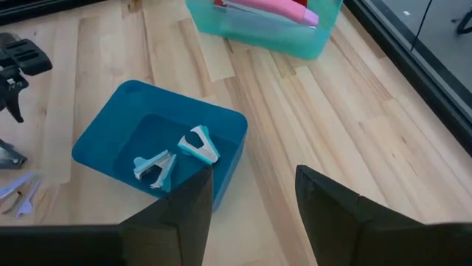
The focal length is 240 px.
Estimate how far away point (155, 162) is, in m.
0.314
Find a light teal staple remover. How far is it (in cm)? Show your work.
Position in the image: (207, 154)
Endpoints: (187, 153), (212, 141)
Apparent size = sqrt((212 - 187)**2 + (153 - 141)**2) = 28 px
Real size ~ 3.7 cm
Distance = focal length * real size / apparent size = 240 * 3.7 / 28 = 31.7 cm
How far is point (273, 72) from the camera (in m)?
0.396
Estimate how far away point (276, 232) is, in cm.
28.3
